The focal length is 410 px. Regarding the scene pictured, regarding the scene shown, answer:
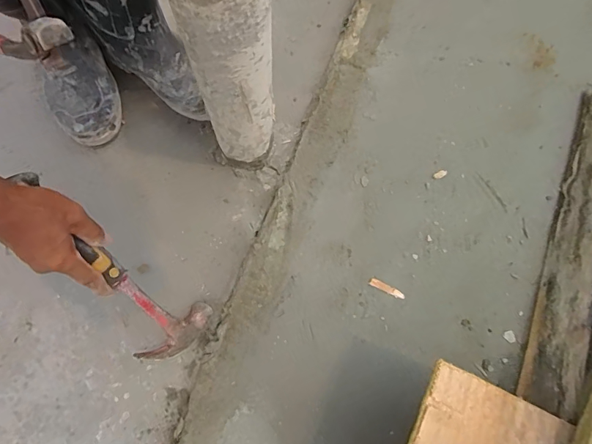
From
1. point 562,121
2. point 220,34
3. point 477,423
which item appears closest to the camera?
point 220,34

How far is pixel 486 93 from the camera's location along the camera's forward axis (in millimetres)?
636

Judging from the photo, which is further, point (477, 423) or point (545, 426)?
point (545, 426)

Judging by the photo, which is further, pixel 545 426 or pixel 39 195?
pixel 545 426

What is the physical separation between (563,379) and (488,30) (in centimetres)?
50.7

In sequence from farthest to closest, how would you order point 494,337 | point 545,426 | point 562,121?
point 562,121, point 494,337, point 545,426

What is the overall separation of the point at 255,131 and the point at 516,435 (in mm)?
416

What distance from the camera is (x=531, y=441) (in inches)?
17.11

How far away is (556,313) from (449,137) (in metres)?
0.269

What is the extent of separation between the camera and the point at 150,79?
0.549 m

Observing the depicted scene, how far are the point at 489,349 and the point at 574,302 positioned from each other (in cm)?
11.5

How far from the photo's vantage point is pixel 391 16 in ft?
2.102

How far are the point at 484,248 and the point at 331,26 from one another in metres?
0.408

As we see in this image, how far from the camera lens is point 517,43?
66.1cm

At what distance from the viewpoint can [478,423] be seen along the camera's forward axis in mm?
404

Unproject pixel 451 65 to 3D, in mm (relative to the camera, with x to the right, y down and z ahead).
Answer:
(234, -237, 640)

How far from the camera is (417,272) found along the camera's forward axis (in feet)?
1.844

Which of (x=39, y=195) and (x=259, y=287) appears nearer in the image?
(x=39, y=195)

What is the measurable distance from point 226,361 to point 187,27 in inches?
15.17

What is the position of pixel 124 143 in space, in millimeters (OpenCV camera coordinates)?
(-255, -116, 592)

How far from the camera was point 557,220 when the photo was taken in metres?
0.587

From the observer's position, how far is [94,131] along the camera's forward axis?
0.540 metres

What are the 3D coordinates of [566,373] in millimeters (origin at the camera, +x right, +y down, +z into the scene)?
(315, 177, 504)
